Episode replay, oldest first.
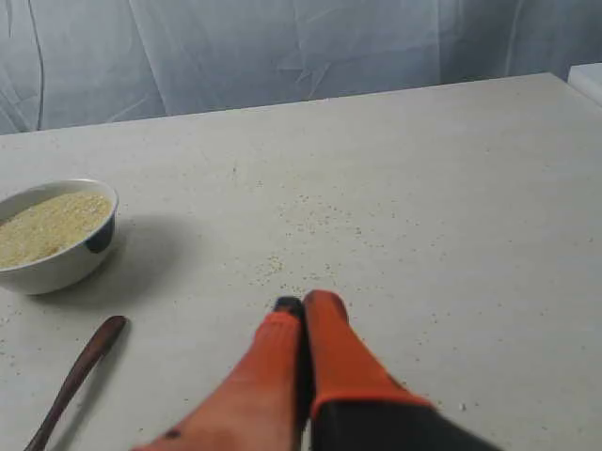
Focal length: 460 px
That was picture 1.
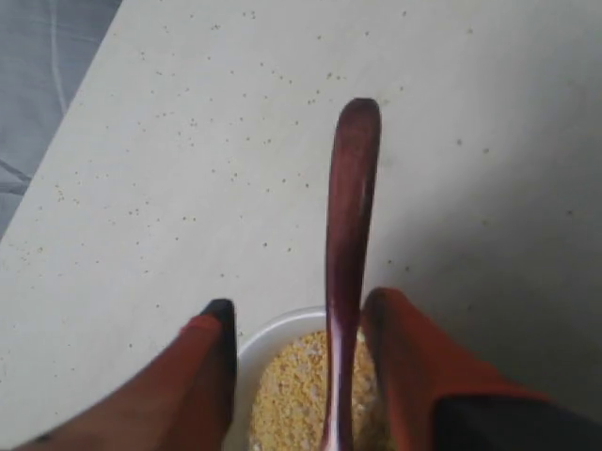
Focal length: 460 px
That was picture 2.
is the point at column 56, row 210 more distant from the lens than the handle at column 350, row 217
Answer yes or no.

Yes.

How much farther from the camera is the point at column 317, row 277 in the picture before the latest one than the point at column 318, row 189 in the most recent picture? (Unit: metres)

0.162 m.

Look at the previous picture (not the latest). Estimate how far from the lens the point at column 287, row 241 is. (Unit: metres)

0.418 m.

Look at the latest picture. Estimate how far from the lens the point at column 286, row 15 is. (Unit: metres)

0.232 m.

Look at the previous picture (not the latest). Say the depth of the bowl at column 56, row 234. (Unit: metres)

0.388 m.

